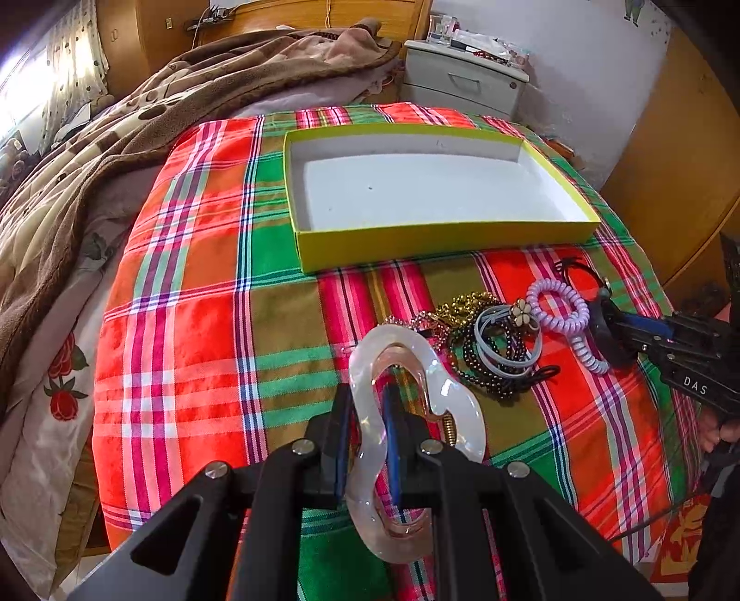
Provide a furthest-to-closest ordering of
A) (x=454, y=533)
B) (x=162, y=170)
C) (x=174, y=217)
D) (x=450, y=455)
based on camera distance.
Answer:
(x=162, y=170) > (x=174, y=217) > (x=450, y=455) > (x=454, y=533)

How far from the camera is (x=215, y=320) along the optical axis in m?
0.154

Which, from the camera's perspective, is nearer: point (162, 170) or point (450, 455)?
point (450, 455)

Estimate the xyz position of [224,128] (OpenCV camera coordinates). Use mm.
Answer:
(-183, -245, 273)

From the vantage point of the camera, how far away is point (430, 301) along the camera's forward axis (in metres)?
0.174

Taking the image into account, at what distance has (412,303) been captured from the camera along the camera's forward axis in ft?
0.565

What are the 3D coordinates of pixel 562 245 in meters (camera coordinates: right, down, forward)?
(0.185, -0.068, 0.216)

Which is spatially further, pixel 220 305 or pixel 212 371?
pixel 220 305

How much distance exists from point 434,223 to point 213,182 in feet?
0.691

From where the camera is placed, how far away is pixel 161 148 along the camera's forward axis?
313 mm

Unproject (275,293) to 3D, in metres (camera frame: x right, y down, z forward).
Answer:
(-0.055, -0.015, 0.167)

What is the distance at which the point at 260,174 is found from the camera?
231 millimetres

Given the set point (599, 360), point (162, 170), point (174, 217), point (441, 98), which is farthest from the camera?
point (441, 98)

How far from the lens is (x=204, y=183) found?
0.727ft

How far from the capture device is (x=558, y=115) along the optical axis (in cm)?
78.7

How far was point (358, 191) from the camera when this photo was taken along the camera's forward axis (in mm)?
219

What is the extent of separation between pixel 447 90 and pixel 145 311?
0.997 metres

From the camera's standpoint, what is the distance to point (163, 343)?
14.3cm

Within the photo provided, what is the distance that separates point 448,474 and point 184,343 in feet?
0.507

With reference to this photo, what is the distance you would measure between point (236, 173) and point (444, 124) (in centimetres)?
27.5

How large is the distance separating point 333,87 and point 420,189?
1.722ft

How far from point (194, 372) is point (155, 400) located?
32 mm
